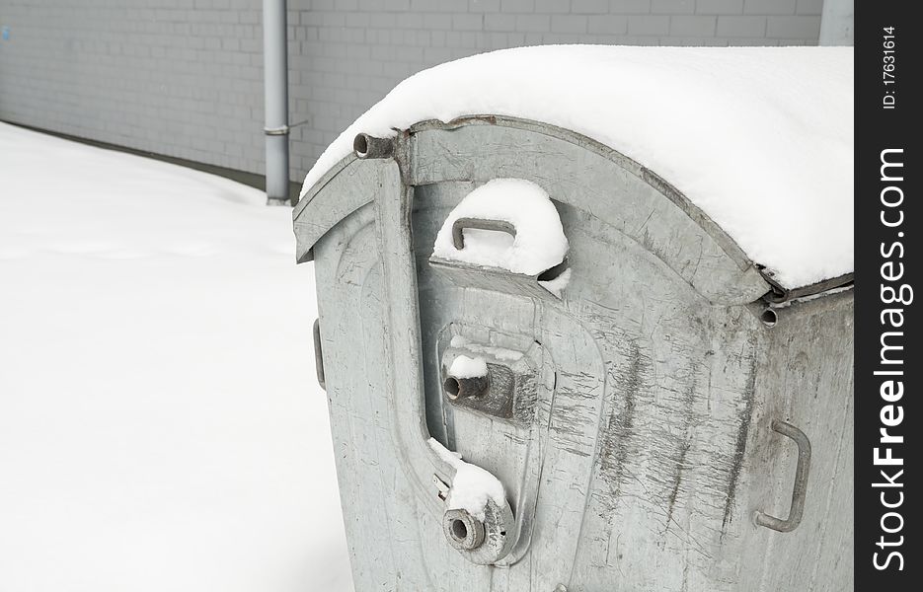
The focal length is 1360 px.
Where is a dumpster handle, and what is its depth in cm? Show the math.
Position in the image: (798, 481)
Edges: (784, 532), (798, 428)
Size in the image = √((798 − 784)² + (532 − 428)²) = 105 px
Physical size ≈ 18.0 cm
Distance = focal length × physical size / size in the image = 1360 × 18.0 / 105 = 233.1 cm
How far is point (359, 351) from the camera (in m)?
3.035
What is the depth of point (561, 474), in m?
2.631
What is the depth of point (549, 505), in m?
2.666
